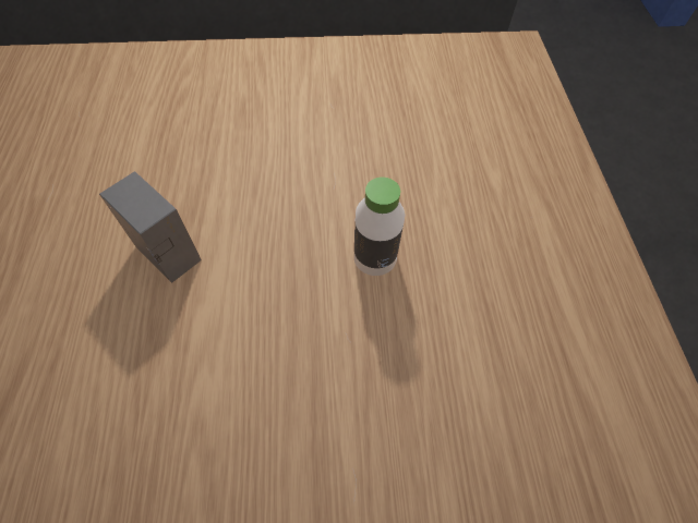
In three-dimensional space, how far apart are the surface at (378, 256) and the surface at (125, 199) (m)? 0.234
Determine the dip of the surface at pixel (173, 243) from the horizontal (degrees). 90
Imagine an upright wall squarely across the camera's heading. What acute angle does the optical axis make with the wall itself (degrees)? 31
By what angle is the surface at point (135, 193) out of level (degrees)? 0
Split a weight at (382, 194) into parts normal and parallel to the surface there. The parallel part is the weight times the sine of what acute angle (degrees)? 0
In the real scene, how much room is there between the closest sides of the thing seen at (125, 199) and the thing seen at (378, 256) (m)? 0.157
